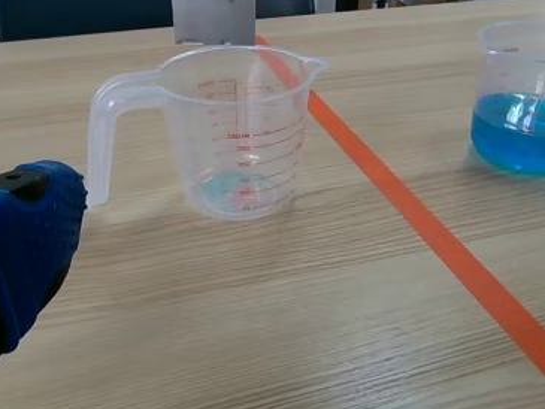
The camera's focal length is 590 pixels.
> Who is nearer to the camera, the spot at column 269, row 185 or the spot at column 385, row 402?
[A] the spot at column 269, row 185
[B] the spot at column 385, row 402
[B]
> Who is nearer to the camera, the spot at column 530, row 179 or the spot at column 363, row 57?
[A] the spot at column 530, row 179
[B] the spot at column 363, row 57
[A]
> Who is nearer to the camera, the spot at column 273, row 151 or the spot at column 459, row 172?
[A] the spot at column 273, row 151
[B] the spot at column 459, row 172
[A]
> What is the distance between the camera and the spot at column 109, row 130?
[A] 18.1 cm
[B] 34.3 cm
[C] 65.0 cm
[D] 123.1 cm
[B]
